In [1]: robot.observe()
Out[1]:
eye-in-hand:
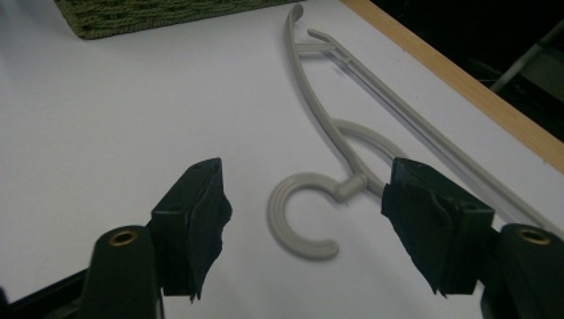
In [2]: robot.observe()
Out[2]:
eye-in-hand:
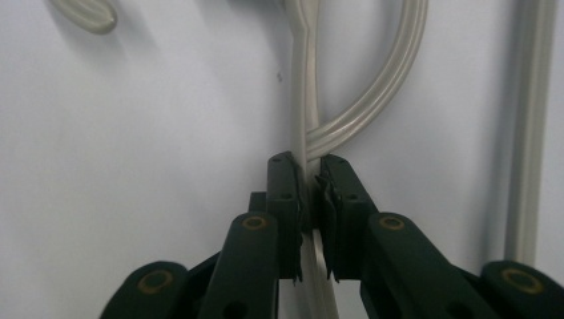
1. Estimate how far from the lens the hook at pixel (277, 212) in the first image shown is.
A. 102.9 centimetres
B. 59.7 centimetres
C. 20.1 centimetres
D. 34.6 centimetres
C
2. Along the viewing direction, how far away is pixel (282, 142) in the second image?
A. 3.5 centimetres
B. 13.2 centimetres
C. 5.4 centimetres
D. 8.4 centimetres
B
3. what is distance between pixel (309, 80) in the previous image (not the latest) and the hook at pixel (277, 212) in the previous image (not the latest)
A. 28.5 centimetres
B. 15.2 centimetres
B
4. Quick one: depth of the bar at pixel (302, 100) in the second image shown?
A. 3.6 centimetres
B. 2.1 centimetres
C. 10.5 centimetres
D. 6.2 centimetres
C
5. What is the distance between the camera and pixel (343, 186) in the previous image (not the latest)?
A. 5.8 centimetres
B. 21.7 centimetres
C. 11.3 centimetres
B
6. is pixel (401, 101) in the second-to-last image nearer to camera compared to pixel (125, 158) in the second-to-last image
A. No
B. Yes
A
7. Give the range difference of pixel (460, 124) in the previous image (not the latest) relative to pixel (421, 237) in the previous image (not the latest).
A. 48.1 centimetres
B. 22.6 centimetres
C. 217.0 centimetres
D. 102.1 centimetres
B
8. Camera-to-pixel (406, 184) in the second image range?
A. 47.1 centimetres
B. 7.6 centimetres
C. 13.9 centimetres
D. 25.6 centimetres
C
